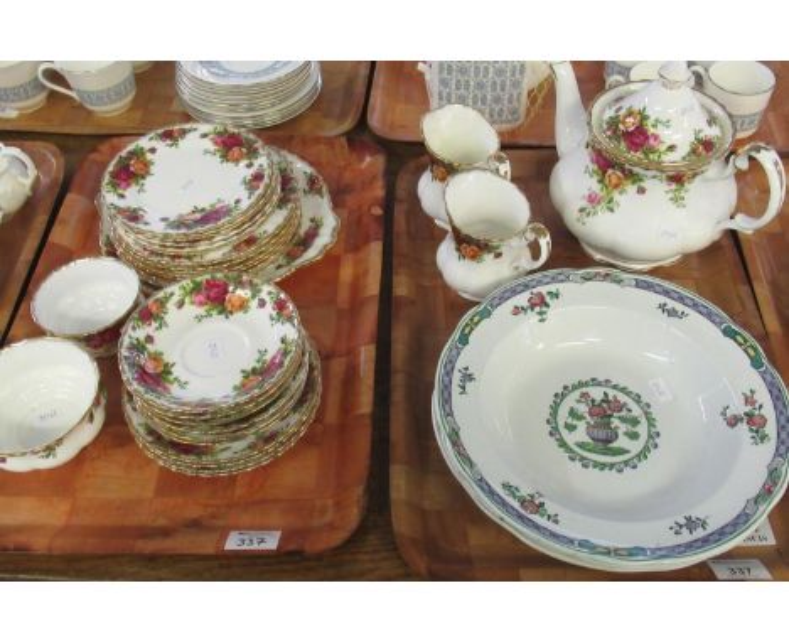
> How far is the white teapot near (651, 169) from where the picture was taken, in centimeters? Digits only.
101.0
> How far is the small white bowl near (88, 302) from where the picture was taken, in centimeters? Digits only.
108.0
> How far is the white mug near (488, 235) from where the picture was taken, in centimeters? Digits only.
107.5
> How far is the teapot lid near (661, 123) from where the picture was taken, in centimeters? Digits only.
100.4
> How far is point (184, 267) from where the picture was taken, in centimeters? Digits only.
107.1
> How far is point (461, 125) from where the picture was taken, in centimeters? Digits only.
111.4
